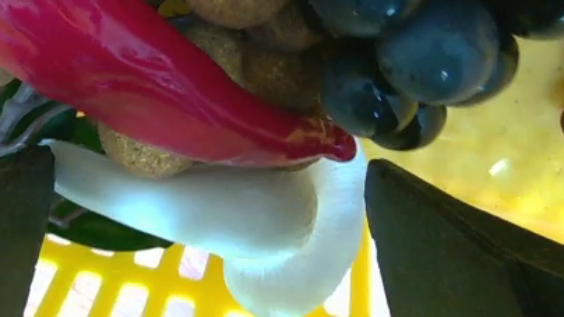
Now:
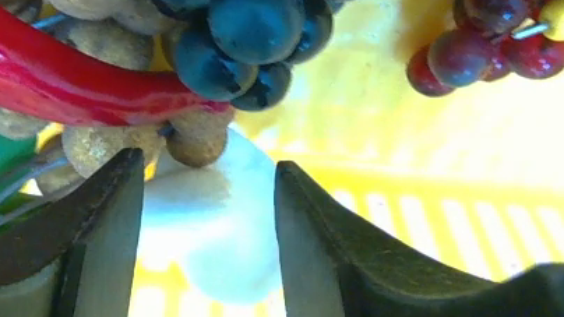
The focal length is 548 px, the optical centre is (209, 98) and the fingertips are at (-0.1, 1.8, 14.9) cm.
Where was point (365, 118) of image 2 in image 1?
[497, 157]
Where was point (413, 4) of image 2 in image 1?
out of view
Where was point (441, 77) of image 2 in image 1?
out of view
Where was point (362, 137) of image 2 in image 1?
[487, 179]
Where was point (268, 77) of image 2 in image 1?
[423, 114]
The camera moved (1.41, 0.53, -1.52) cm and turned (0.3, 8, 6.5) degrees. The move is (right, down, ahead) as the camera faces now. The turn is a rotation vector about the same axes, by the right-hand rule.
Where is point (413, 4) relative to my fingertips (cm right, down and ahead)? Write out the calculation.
In image 1: out of view, so can't triangulate
Estimated depth: about 18.9 cm
Right of the camera = (x - centre x) * depth / focal length = (413 - 209) * 18.9 / 548 = 7.0 cm
Down from the camera = (y - centre y) * depth / focal length = (4 - 98) * 18.9 / 548 = -3.2 cm
From the fingertips = (right, down, depth) - fingertips = (7.0, -3.2, 18.9) - (-0.1, 1.8, 14.9) = (7.1, -5.0, 4.0) cm
Is that point where the fingertips would close? no
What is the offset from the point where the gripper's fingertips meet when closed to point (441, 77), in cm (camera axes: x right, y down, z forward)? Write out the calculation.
In image 1: out of view, so can't triangulate
Estimated depth: about 17.5 cm
Right of the camera = (x - centre x) * depth / focal length = (441 - 209) * 17.5 / 548 = 7.4 cm
Down from the camera = (y - centre y) * depth / focal length = (77 - 98) * 17.5 / 548 = -0.7 cm
From the fingertips = (right, down, depth) - fingertips = (7.4, -0.7, 17.5) - (-0.1, 1.8, 14.9) = (7.5, -2.5, 2.6) cm
Is that point where the fingertips would close? no
